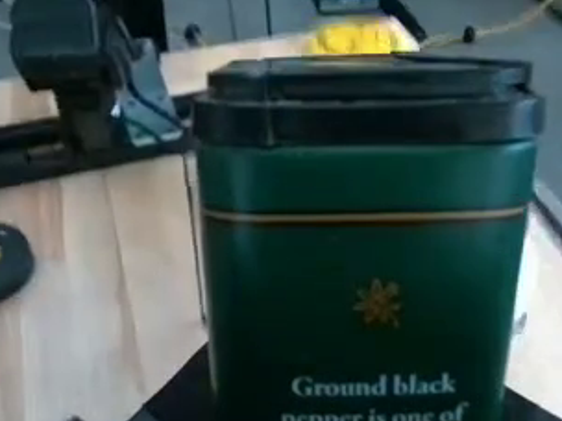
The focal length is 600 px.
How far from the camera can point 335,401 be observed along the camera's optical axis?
6.0cm

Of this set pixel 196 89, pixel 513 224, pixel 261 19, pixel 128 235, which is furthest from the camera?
pixel 261 19

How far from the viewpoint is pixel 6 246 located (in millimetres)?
498

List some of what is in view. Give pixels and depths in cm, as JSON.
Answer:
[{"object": "dark green pepper tin", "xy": [365, 320], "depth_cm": 5.9}]

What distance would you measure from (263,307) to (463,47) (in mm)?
2422

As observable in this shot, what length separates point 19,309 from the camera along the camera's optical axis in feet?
1.557

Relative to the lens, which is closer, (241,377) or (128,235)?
(241,377)

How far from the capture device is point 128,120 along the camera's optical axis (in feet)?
1.946

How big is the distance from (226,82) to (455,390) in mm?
39

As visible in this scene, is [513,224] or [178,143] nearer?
[513,224]

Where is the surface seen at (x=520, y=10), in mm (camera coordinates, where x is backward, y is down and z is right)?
(-2525, -816, 979)

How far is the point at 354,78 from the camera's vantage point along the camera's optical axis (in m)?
0.059

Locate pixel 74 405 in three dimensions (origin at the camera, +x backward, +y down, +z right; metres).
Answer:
(-0.417, 0.140, -0.148)

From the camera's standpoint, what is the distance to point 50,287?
49.2 centimetres

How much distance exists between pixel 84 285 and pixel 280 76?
1.547 ft

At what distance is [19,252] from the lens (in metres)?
0.494

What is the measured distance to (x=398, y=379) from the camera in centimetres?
6.0
